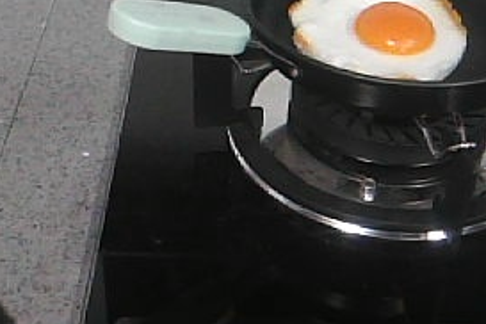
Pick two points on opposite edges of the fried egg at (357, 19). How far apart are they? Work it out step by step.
Physical size ≈ 9.0 cm
Opposite edges: (291, 8), (464, 39)
Size in pixels = √((464 − 291)² + (39 − 8)²) = 176 px
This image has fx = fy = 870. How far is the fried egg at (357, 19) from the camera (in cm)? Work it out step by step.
Distance = focal length × physical size ÷ size in pixels = 870 × 9.0 ÷ 176 = 44.5 cm
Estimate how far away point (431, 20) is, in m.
0.437
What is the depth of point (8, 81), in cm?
51.5
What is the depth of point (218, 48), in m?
0.373
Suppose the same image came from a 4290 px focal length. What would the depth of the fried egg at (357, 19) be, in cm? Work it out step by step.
Distance = focal length × physical size ÷ size in pixels = 4290 × 9.0 ÷ 176 = 219.4 cm
